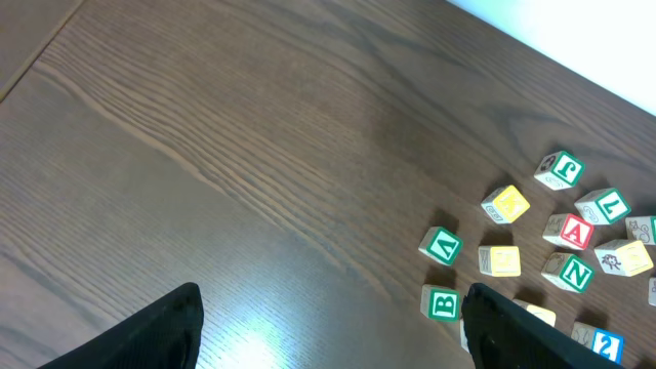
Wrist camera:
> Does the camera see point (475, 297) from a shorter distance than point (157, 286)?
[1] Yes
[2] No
[1] Yes
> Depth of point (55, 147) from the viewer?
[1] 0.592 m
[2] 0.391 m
[2] 0.391 m
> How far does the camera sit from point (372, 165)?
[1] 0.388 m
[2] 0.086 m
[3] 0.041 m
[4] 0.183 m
[1] 0.388 m
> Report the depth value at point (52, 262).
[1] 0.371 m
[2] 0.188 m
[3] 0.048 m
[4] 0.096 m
[1] 0.371 m
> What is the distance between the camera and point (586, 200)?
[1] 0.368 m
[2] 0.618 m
[1] 0.368 m
